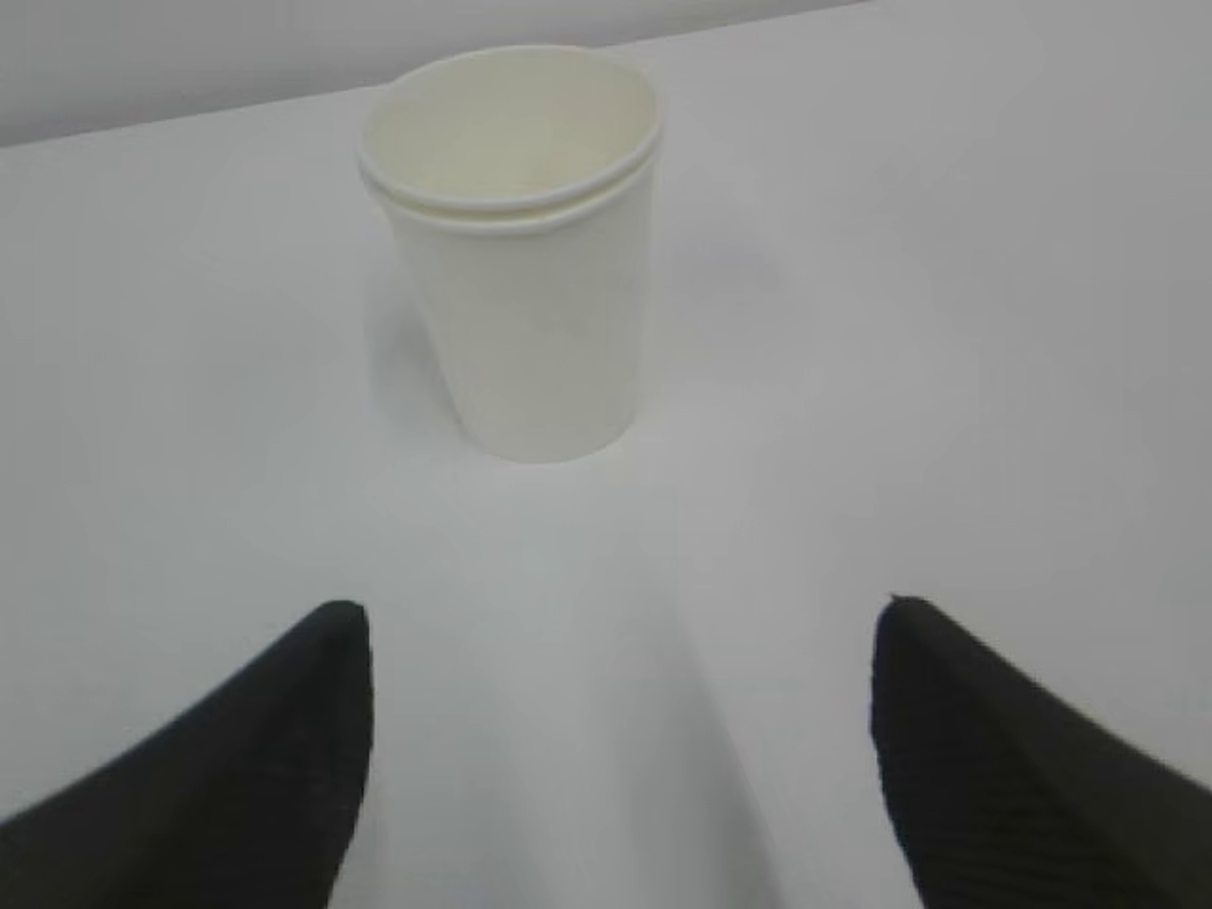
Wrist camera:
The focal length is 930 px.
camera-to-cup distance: 243 mm
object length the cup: 102 mm
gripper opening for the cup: 58 mm
